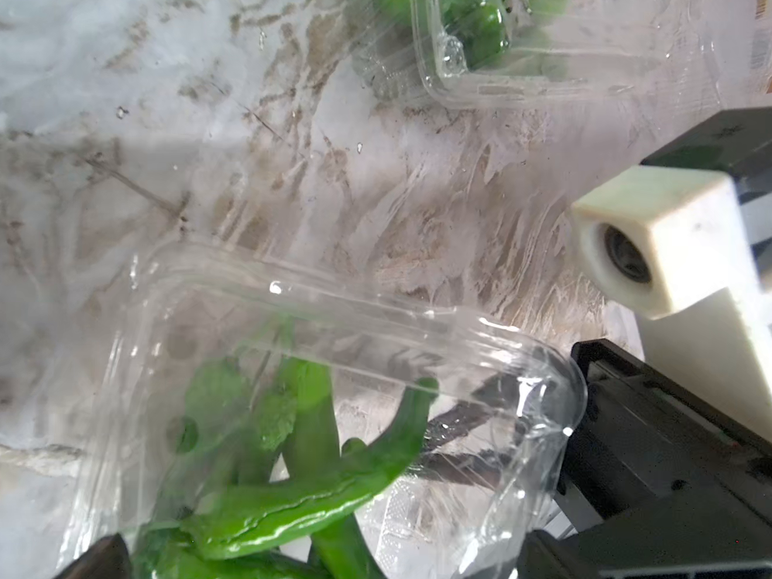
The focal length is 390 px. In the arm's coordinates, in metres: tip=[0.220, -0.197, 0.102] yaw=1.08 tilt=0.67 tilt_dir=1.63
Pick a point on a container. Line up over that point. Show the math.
Container: pixel (212, 305)
Going straight down, the gripper lands at: (211, 427)
Gap right in the image ≈ 0.002 m
Gap up in the image ≈ 0.050 m
Image right, in the arm's axes = (cos(yaw), sin(yaw)) = (cos(1.08), sin(1.08)) = (0.471, 0.882)
Image up, in the arm's axes = (-sin(yaw), cos(yaw)) = (-0.882, 0.471)
Move = gap right × image right + gap up × image up = 0.002 × (0.471, 0.882) + 0.050 × (-0.882, 0.471) = (-0.043, 0.025) m
Target = tip + move = (0.220, -0.197) + (-0.043, 0.025) = (0.177, -0.172) m
Distance to move = √((-0.043)² + 0.025²) = 0.050 m
Lined up before the move (within 0.02 m)? 0.050 ≥ 0.02, so no
